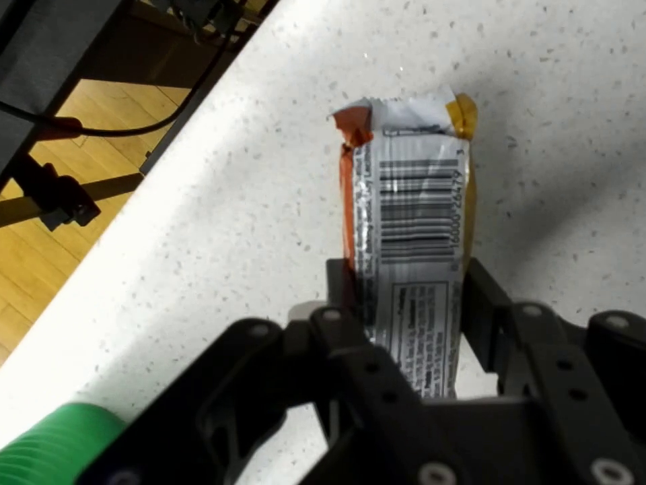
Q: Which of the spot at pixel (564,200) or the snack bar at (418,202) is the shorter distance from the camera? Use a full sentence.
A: Comparing the spot at pixel (564,200) and the snack bar at (418,202), the smaller distance from the camera belongs to the snack bar at (418,202).
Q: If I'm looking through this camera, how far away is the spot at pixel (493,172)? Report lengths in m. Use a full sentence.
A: The z-distance from the camera to the spot at pixel (493,172) is 0.211 metres.
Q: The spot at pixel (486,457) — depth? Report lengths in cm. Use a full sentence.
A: The distance between the lens and the spot at pixel (486,457) is 8.5 centimetres.
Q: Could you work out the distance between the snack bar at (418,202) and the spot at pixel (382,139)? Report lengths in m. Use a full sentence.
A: The Euclidean distance from the snack bar at (418,202) to the spot at pixel (382,139) measures 0.022 metres.
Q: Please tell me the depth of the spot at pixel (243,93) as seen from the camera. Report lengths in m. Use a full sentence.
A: In this image, the depth of the spot at pixel (243,93) is roughly 0.215 metres.
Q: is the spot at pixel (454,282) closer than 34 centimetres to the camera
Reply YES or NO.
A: YES.
